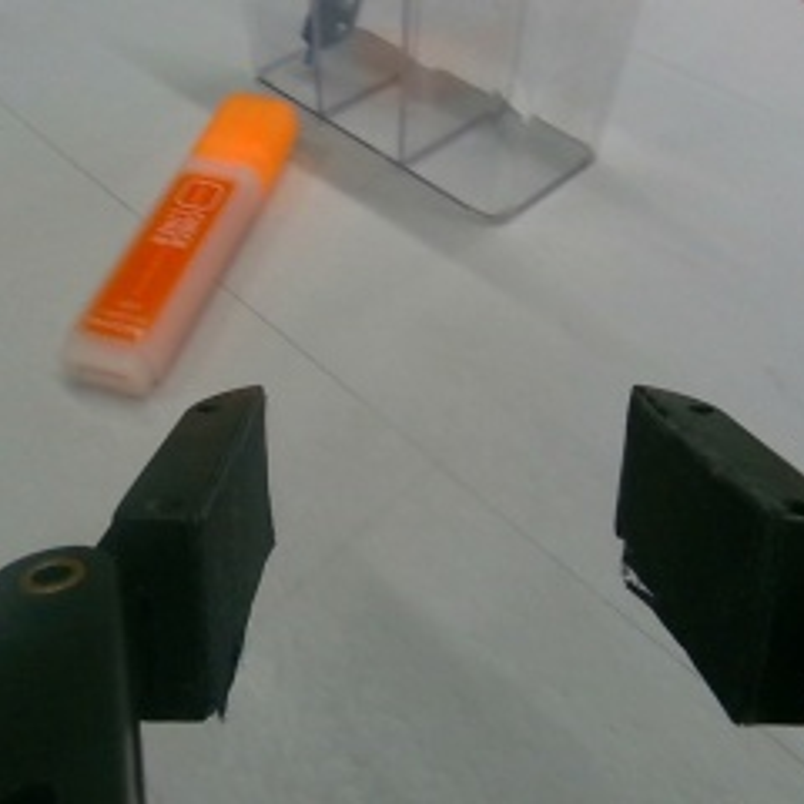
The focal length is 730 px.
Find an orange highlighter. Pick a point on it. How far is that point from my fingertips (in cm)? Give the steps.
Where the fingertips would meet: at (438, 443), depth ≈ 11.2 cm
Orange highlighter: at (139, 319), depth ≈ 18.7 cm
Ahead = object depth − fingertip depth = 18.7 − 11.2 = 7.5 cm
Right of the fingertips ≈ -7.1 cm
Down from the fingertips ≈ -2.7 cm
Straight-line distance = √(ahead² + right² + down²) = √(7.5² + (-7.1)² + (-2.7)²) = 10.7 cm
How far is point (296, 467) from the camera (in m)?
0.180
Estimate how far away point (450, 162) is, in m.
0.234
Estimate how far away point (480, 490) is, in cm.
17.7
